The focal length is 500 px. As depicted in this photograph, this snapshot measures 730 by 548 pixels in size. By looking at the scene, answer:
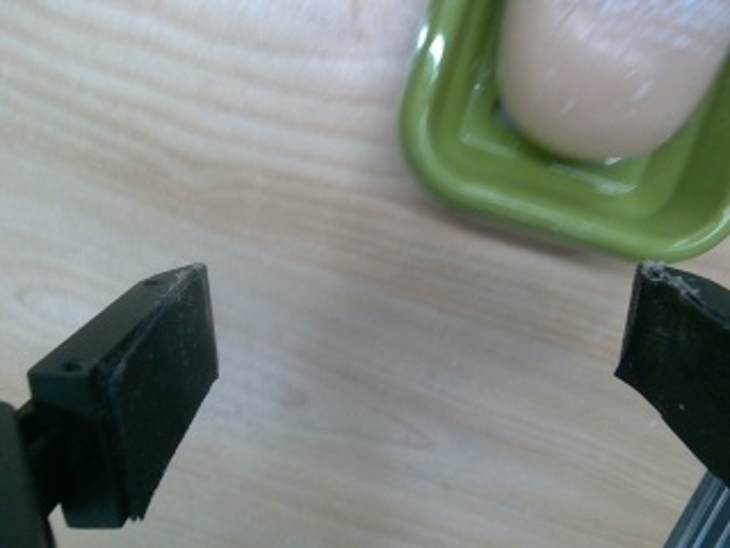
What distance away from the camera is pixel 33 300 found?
177mm

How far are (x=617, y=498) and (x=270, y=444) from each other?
0.433 ft

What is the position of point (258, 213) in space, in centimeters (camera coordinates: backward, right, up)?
(-16.5, -3.4, 2.0)

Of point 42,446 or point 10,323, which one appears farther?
point 10,323

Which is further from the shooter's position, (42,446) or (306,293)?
(306,293)

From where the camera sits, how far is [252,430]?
184mm

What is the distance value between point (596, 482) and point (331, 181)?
147 mm

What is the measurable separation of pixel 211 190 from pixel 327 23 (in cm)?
6.3

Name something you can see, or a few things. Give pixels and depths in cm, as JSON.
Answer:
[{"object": "soap", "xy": [612, 69], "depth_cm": 11.7}]

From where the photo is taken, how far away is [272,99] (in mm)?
156

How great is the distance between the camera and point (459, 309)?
16.8 cm

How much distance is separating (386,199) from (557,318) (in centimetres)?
7.1

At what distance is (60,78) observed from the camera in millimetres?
159

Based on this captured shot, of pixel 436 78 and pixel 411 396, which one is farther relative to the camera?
pixel 411 396

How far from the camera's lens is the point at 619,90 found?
0.388 ft

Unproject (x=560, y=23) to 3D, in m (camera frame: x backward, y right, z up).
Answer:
(-0.114, 0.046, 0.059)

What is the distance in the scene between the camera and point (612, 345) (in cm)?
16.8

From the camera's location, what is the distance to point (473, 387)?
175 mm
